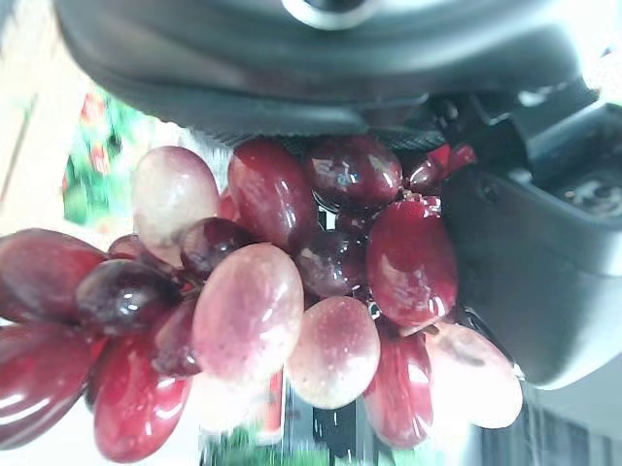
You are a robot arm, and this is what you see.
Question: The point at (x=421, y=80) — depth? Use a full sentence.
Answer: The point at (x=421, y=80) sits 43 mm from the camera.

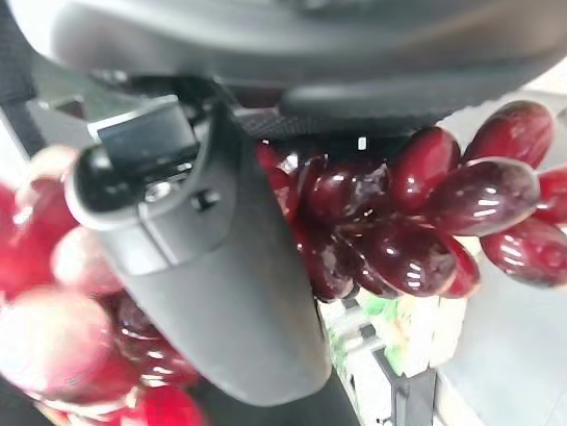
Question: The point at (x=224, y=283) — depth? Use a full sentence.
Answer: The point at (x=224, y=283) sits 62 mm from the camera.

